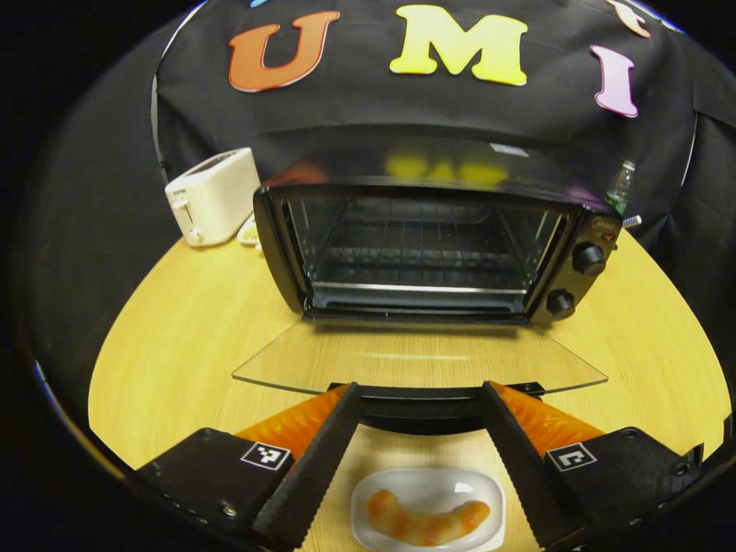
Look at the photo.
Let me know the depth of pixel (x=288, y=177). Approximately 22.5 cm.
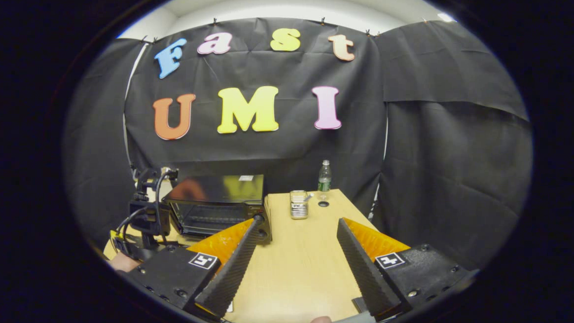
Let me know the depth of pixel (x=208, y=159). Approximately 85.6 cm.
